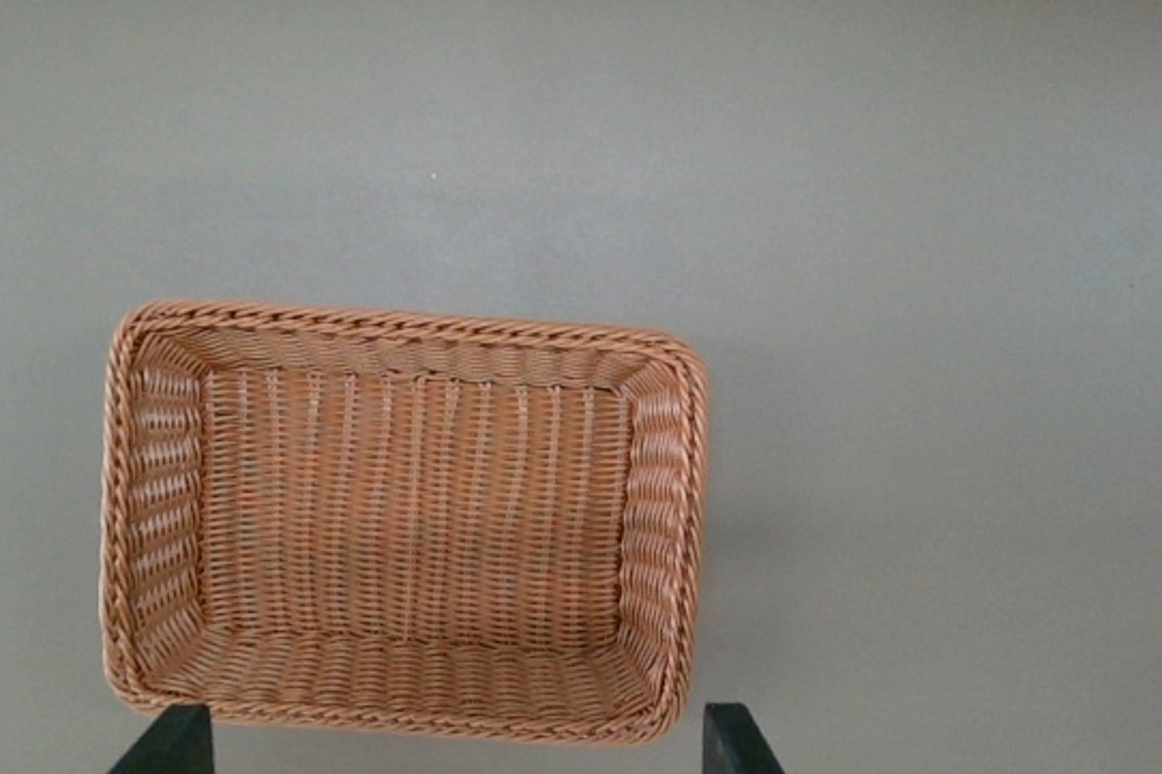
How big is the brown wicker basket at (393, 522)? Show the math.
Physical span ~ 34.1 cm
Opposite edges: (104, 504), (696, 540)
Span in the image = sqrt((696 - 104)**2 + (540 - 504)**2) = 593 px
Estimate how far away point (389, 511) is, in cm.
53.5
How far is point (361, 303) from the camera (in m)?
0.533
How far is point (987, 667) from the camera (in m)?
0.550
